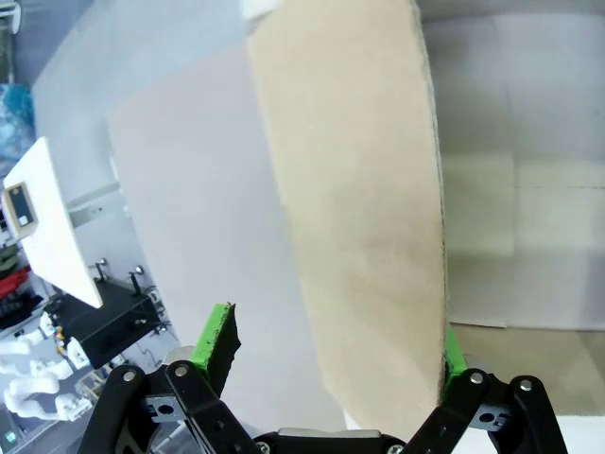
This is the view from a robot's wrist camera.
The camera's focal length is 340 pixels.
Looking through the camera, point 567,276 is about 21.0 centimeters away.
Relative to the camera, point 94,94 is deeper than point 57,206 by 104.3 centimeters.
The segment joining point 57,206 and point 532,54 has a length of 119.8 centimeters.
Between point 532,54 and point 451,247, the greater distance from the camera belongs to point 451,247.
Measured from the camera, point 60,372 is 173.3 centimeters away.
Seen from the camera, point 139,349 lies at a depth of 313.3 centimeters.
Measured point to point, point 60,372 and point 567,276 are 253.6 centimeters apart.
